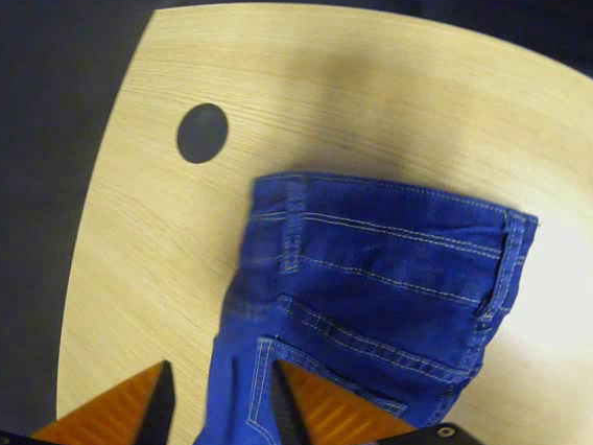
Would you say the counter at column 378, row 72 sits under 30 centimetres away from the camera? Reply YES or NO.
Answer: YES
